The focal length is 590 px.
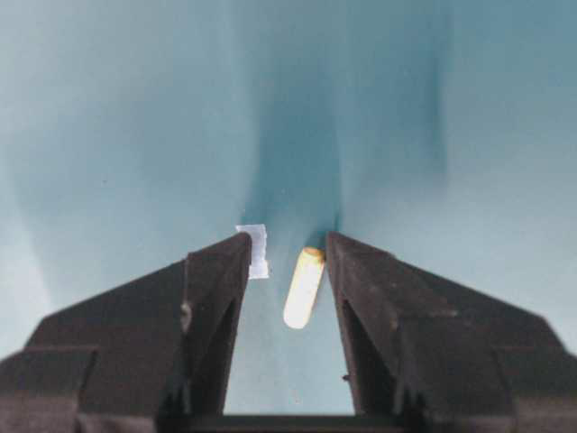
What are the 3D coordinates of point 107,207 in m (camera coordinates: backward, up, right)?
(-0.159, 0.005, -0.048)

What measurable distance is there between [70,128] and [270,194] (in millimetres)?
54

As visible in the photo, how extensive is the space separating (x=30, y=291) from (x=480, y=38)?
0.458ft

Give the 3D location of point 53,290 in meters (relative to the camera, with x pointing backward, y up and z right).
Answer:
(-0.168, -0.019, -0.066)

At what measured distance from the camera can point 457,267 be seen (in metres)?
0.166

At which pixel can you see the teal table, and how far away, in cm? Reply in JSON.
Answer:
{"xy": [118, 135], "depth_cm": 15.1}

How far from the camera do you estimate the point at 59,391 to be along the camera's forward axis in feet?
0.236

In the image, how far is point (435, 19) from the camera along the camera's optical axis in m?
0.141

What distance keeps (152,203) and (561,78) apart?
11.0 cm

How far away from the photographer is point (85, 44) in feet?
0.466

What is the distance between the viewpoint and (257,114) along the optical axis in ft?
0.490

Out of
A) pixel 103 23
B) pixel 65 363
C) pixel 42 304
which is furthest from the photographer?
pixel 42 304

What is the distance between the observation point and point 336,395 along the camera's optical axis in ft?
0.610

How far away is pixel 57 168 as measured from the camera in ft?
0.508

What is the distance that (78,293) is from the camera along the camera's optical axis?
168mm

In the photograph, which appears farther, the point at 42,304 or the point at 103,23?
the point at 42,304

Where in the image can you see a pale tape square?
(254,250)

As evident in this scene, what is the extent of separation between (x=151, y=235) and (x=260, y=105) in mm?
47

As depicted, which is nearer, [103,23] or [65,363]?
[65,363]
